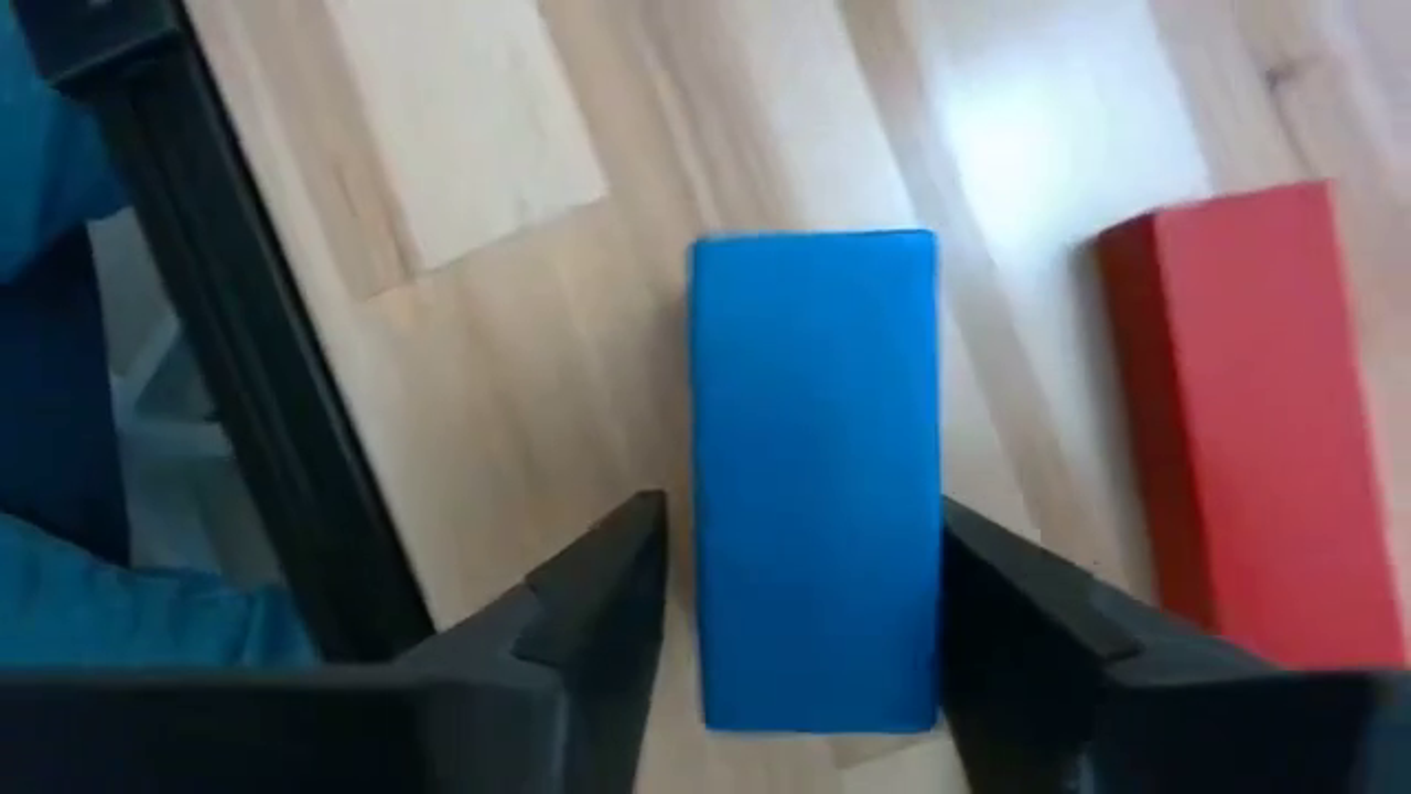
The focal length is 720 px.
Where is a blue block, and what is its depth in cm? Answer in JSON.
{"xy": [816, 356], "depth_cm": 8.6}
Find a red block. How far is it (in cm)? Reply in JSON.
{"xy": [1222, 267], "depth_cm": 9.5}
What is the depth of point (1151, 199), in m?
0.107
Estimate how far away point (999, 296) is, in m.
0.110
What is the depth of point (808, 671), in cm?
8.9
